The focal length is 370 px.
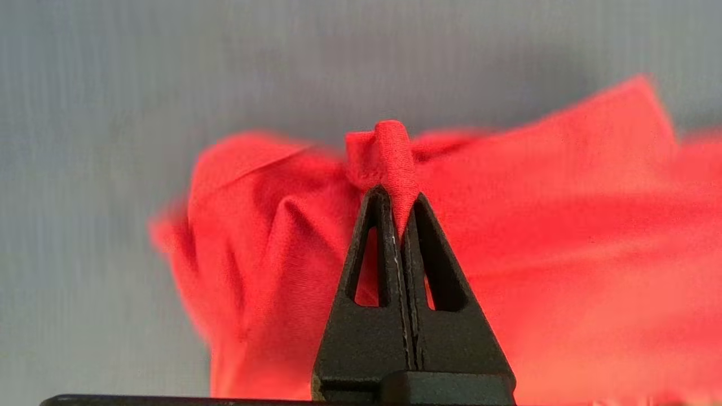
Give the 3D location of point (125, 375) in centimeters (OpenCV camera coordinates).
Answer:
(-10.4, 7.4, 16.5)

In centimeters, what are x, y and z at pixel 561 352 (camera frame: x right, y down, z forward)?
(9.3, 6.6, 17.0)

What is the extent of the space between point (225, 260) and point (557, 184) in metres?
0.144

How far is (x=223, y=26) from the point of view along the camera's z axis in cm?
15.1

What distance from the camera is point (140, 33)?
0.147 meters

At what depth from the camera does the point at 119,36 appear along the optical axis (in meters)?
0.146

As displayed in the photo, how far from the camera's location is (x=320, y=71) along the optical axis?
158 mm

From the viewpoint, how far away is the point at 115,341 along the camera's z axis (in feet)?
0.526

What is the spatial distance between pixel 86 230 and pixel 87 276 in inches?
0.76

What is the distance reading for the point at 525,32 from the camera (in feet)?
0.559

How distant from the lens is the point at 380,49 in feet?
0.528

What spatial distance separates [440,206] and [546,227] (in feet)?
0.161

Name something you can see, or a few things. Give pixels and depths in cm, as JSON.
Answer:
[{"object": "red T-shirt", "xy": [507, 236], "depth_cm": 16.0}]

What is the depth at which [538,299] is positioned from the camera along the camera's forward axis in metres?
0.164

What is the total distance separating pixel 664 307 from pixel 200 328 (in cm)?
21.3
